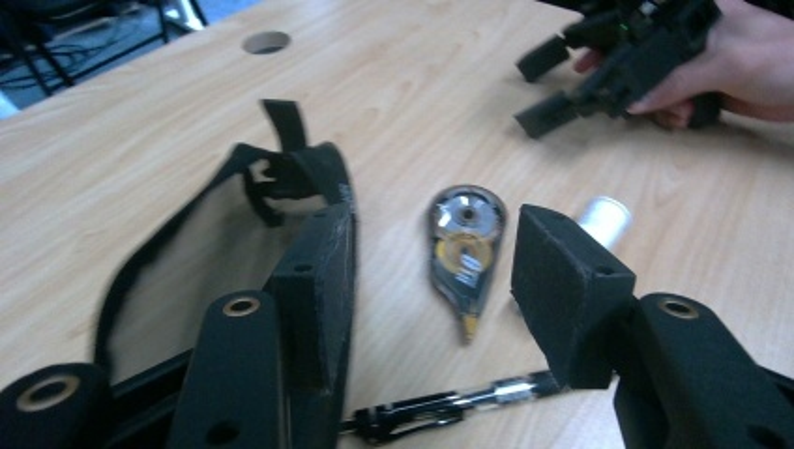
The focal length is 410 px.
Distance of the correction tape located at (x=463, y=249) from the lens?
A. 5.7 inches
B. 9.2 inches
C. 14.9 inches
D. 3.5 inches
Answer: B.
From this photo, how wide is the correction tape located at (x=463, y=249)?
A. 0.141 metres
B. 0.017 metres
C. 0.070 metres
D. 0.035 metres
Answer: D.
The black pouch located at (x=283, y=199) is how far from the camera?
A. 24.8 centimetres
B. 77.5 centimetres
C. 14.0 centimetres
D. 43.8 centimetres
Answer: A.
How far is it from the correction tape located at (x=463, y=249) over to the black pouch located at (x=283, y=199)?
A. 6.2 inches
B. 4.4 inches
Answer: B.
